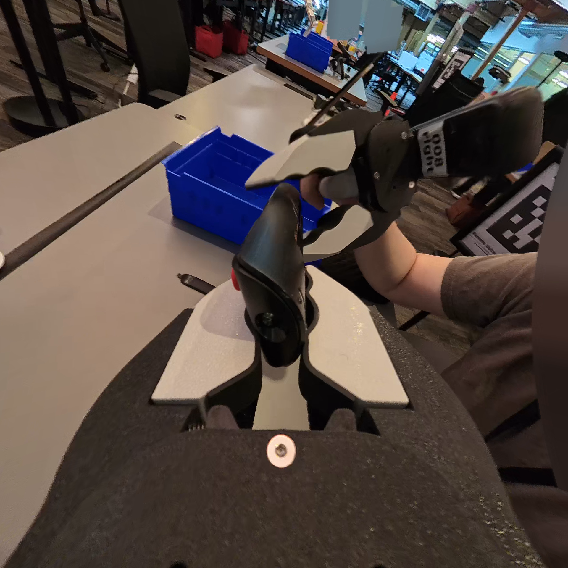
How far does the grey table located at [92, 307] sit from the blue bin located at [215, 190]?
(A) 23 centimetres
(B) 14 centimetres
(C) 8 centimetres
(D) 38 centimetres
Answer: (A) 23 centimetres
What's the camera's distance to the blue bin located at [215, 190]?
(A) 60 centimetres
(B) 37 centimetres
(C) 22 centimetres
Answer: (B) 37 centimetres
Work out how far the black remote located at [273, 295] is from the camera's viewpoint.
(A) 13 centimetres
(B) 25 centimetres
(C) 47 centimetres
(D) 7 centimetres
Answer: (D) 7 centimetres
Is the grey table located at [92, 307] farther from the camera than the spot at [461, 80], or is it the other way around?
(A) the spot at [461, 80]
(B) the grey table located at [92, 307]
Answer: (A) the spot at [461, 80]
